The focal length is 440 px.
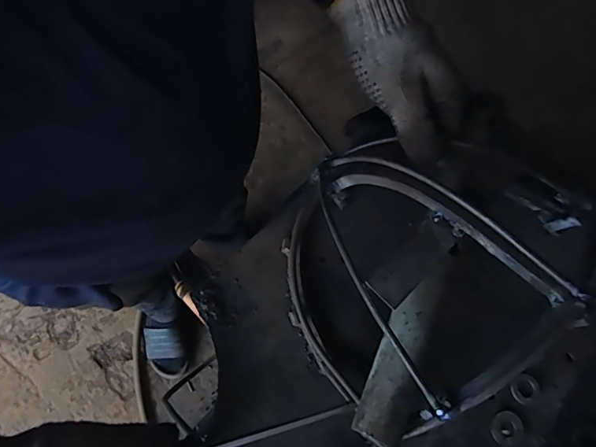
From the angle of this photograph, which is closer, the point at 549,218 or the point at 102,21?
the point at 102,21

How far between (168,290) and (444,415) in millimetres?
829

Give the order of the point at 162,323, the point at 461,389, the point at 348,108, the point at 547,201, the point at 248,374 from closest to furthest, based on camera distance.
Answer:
the point at 461,389 < the point at 248,374 < the point at 547,201 < the point at 162,323 < the point at 348,108

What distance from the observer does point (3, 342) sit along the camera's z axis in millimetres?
1091

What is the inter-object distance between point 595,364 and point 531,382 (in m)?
0.079

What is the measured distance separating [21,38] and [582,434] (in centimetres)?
49.1

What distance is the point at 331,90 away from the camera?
1.391 meters

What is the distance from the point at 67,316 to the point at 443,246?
1107mm

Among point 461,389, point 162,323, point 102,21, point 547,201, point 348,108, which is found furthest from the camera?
point 348,108

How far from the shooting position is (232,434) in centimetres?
32.9

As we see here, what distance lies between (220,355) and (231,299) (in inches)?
1.79

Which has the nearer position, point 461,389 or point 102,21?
point 102,21

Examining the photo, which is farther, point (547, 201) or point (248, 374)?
point (547, 201)

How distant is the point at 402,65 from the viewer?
31.5 centimetres

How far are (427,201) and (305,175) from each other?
3.395 ft

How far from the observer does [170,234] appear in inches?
12.26

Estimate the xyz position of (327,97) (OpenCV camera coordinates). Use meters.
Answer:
(0.091, -0.390, 1.394)

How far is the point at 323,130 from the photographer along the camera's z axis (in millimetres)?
1367

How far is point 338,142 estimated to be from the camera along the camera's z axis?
53.30 inches

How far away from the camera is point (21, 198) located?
203 millimetres

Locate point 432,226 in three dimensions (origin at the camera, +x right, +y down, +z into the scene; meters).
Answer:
(0.091, 0.002, 0.308)

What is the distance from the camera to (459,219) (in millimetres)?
297

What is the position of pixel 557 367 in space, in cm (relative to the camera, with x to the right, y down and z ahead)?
(22.4, 12.5, 39.4)
